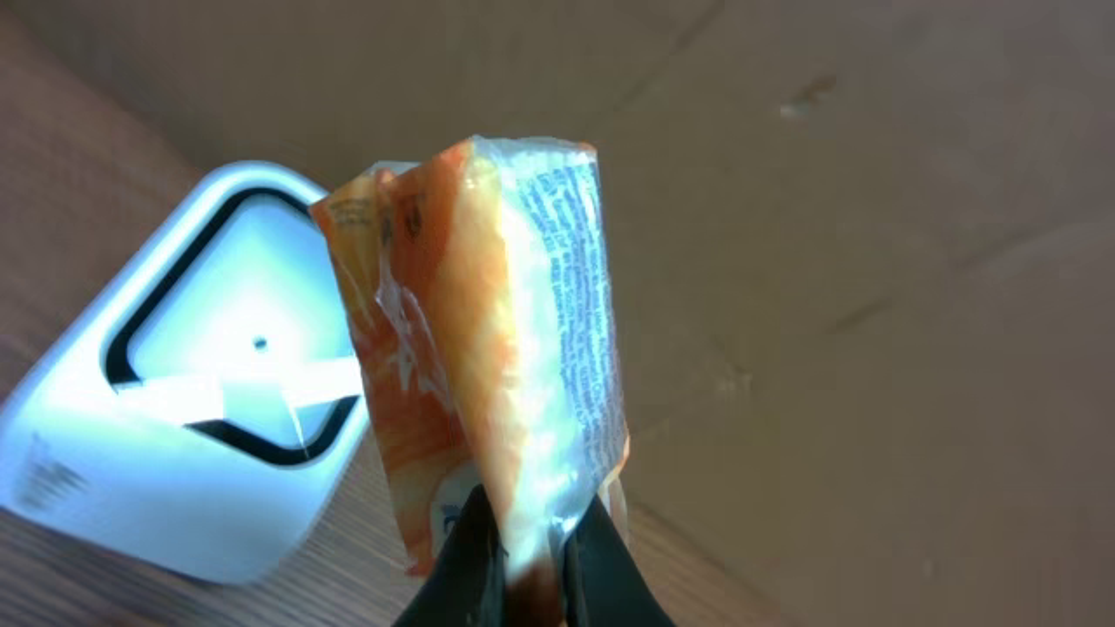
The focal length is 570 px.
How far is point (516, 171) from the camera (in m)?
0.073
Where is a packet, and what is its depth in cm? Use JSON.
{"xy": [466, 234], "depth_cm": 7.0}
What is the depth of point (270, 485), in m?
0.175
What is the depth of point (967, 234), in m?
0.218
